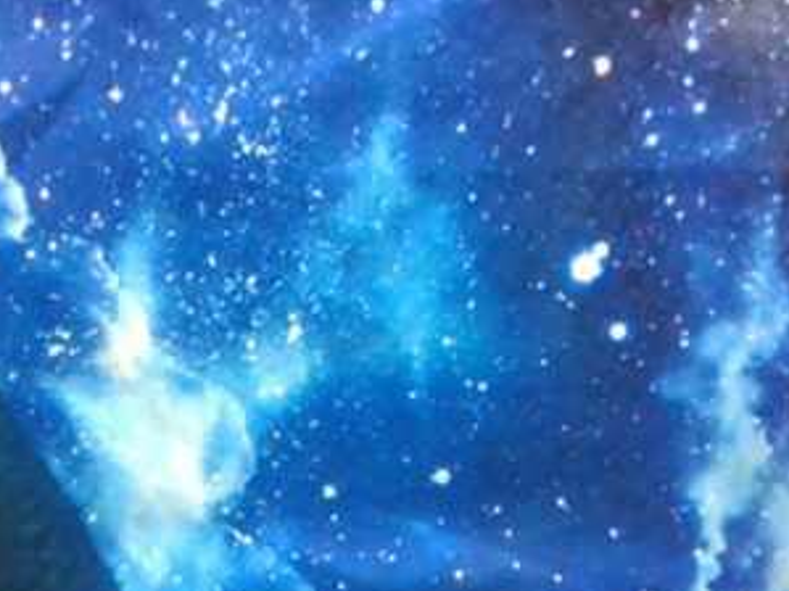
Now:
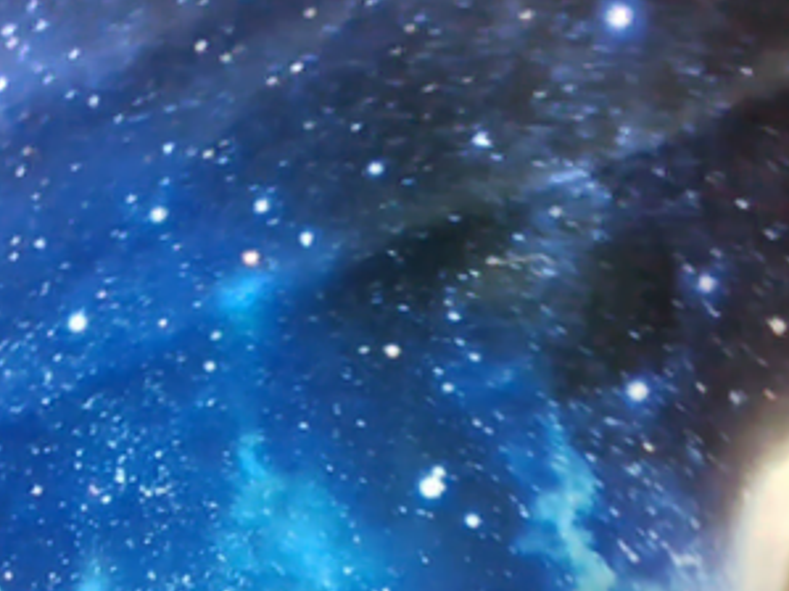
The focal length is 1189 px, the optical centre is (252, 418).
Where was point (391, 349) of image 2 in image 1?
[602, 63]
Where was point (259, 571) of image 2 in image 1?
[342, 302]
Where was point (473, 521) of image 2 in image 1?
[619, 332]
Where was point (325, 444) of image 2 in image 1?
[478, 162]
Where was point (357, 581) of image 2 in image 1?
[452, 361]
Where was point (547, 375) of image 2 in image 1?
[781, 155]
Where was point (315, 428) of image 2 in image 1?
[473, 136]
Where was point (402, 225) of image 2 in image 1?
out of view
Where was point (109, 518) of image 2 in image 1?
[189, 163]
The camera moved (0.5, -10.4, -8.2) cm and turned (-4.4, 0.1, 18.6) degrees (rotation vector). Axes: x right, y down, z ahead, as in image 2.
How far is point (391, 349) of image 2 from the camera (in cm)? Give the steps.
In image 1: (602, 63)
Lens distortion: small
Corrected for the turn = (602, 63) rotated by (4.4, -0.1, -18.6) degrees = (460, -134)
Disparity in y = -134 − 349 = -483 px
Pixels from centre = -134 − 418 = -552 px
Depth = (focal length × move down − pixels from centre × move ahead) / disparity = (1189 × (-10.4) − (-552) × (-8.2)) / (-483) = (-12365.6 − 4526.4) / (-483) = -16892 / (-483) = 35.0 cm
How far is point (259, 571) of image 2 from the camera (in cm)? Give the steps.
In image 1: (342, 302)
Lens distortion: small
Corrected for the turn = (342, 302) rotated by (4.4, -0.1, -18.6) degrees = (284, 188)
Disparity in y = 188 − 571 = -383 px
Pixels from centre = 188 − 418 = -230 px
Depth = (focal length × move down − pixels from centre × move ahead) / disparity = (1189 × (-10.4) − (-230) × (-8.2)) / (-383) = (-12365.6 − 1886) / (-383) = -14251.6 / (-383) = 37.2 cm
